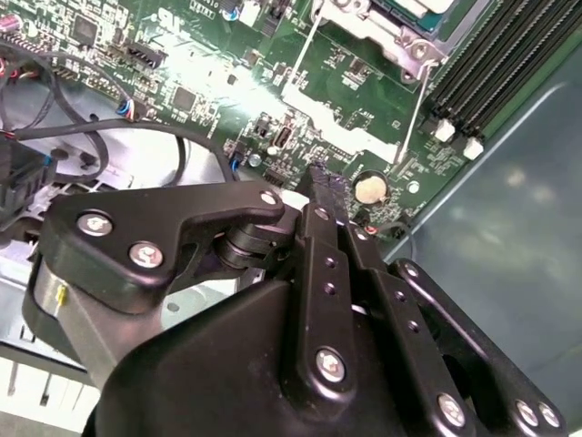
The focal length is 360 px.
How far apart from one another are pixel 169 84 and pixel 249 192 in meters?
0.123

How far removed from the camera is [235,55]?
18.9 centimetres

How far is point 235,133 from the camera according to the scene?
0.703ft

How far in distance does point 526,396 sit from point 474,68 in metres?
0.160

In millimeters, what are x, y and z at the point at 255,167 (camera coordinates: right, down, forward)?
(-21, -31, 226)

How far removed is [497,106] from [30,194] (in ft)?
0.799

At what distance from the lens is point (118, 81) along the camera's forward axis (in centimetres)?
20.0

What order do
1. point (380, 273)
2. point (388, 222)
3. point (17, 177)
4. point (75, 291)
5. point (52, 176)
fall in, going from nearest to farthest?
point (75, 291) < point (380, 273) < point (17, 177) < point (52, 176) < point (388, 222)

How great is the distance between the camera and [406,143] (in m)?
0.211

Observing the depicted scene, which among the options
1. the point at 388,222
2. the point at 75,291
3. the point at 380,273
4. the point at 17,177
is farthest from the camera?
the point at 388,222

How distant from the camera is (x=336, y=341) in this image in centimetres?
6.8

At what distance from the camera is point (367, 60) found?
18.7 centimetres

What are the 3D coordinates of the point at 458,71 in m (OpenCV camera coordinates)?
(0.088, -0.075, 0.186)

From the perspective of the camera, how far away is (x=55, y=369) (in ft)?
0.705

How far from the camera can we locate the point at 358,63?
0.188m

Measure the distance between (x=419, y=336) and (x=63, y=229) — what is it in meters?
0.077

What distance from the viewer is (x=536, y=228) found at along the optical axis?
0.158 metres

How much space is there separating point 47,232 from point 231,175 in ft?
0.439

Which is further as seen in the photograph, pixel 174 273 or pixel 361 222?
pixel 361 222

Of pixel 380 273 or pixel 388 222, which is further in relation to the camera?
pixel 388 222

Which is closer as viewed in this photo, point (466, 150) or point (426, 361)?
point (426, 361)

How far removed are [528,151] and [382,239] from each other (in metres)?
0.105

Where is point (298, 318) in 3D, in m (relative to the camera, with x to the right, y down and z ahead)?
(0.002, 0.020, 0.072)
